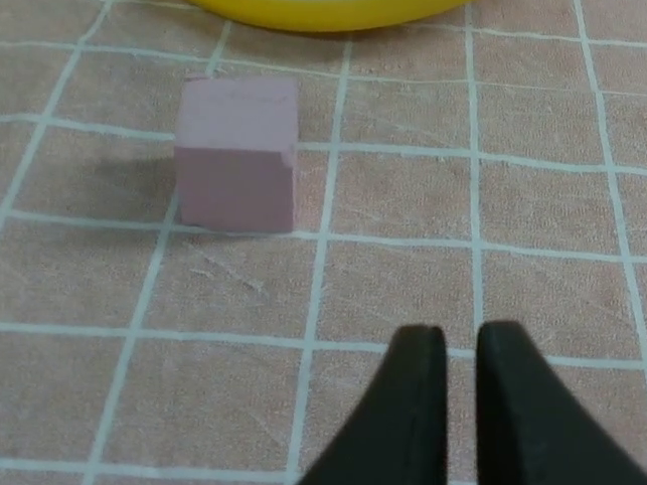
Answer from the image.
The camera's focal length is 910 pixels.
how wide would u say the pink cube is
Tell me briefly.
Just about 0.034 meters.
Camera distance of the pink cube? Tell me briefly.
About 0.271 meters.
